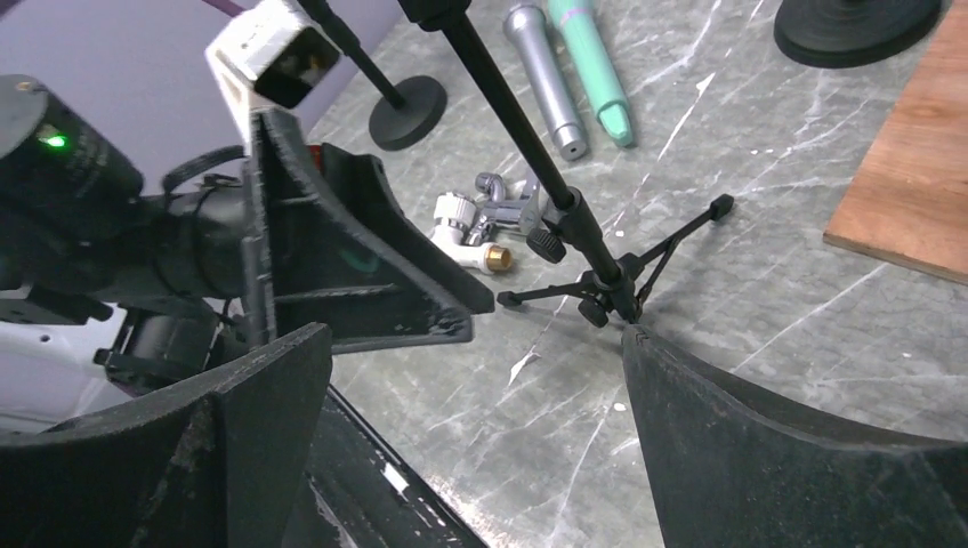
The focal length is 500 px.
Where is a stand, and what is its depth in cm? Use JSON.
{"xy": [831, 33], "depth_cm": 38.9}
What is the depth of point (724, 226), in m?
0.374
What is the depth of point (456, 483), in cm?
38.0
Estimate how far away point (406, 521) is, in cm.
38.2
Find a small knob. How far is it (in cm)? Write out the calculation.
Location: (546, 244)
Edge pixels: (528, 233), (563, 256)
Size in pixels = sqrt((563 - 528)^2 + (256 - 233)^2) = 42 px
Physical size: about 2.3 cm
Depth = focal length * physical size / size in pixels = 500 * 2.3 / 42 = 27.4 cm
